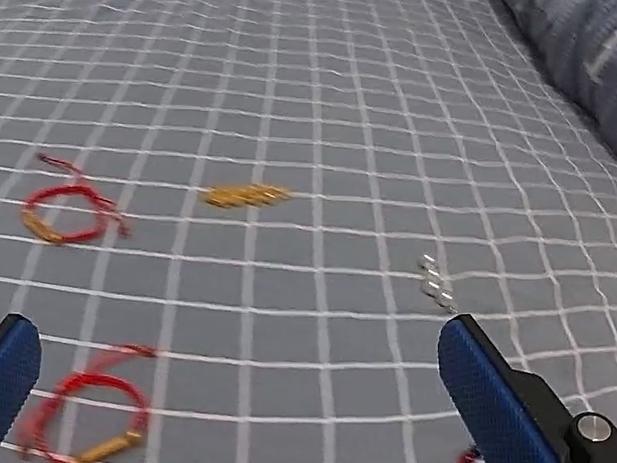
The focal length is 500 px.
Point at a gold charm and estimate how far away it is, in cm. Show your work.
Location: (233, 195)
Endpoints: (204, 197), (291, 192)
Span in the image = sqrt((291 - 204)^2 + (197 - 192)^2) = 87 px
Actual span: about 7.0 cm
Distance from the camera = focal length * actual span / span in the image = 500 * 7.0 / 87 = 40.2 cm
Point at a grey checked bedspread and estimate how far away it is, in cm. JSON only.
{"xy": [175, 39], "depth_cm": 58.3}
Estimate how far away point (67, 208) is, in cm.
36.0
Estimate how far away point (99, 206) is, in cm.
36.4
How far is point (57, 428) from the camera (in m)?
0.24
